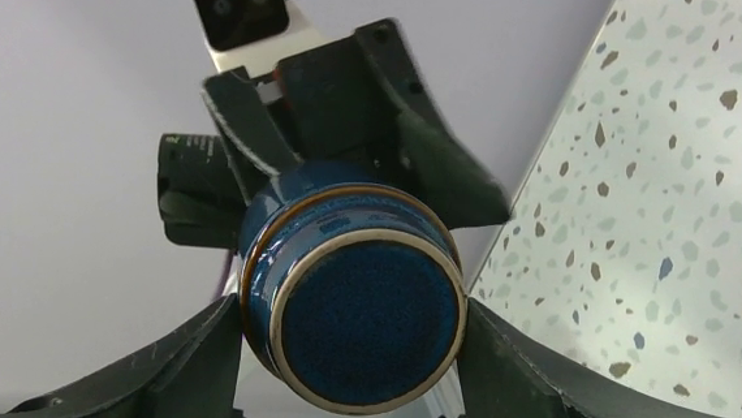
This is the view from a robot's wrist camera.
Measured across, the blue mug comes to 58 mm.
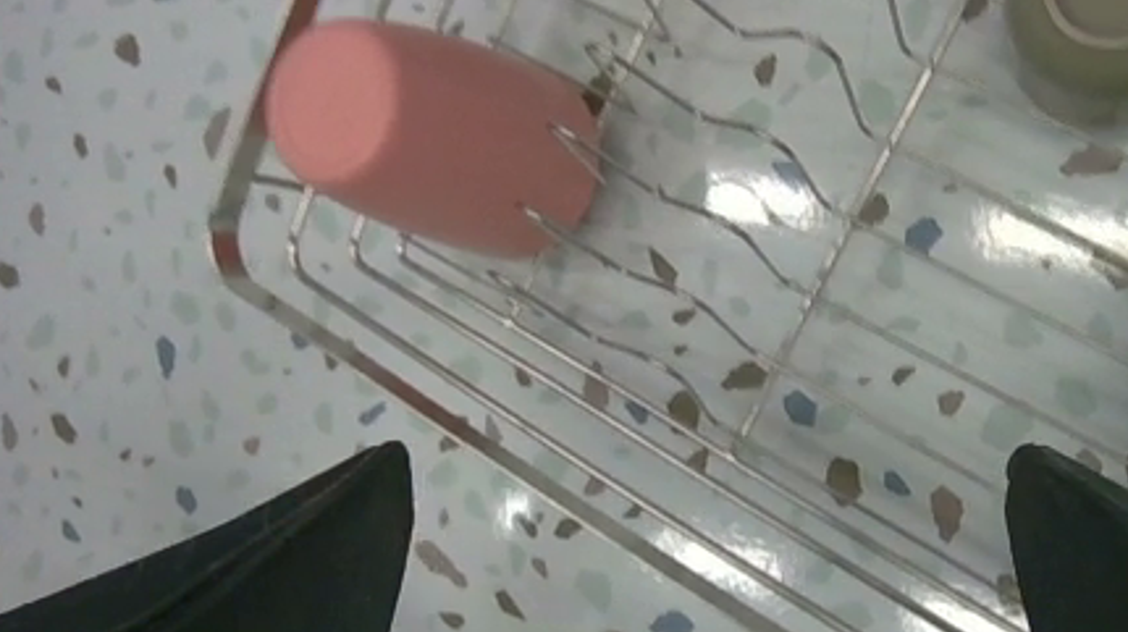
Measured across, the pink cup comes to 65 mm.
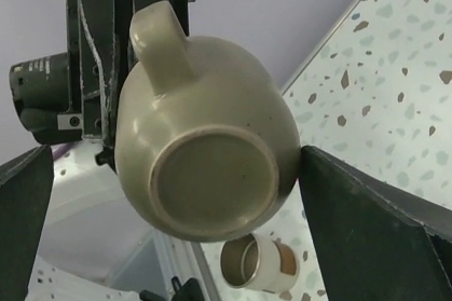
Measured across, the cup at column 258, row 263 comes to 65 mm.
